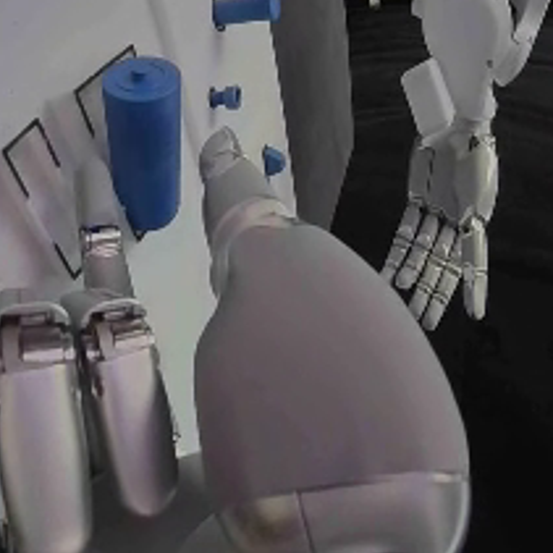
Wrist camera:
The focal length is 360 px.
### Would you say the blue peg at <247, 11> is behind the upright blue cylinder at <145, 137>, depth-wise, from the camera's view?
Yep

### Would you say pixel <3, 155> is behind pixel <399, 27>, depth-wise, from the camera's view?
Nope

### Would you say pixel <444, 58> is behind pixel <100, 82>, depth-wise, from the camera's view?
Yep

### Would you say pixel <381, 108> is behind pixel <402, 260>, depth-wise, from the camera's view?
Yep

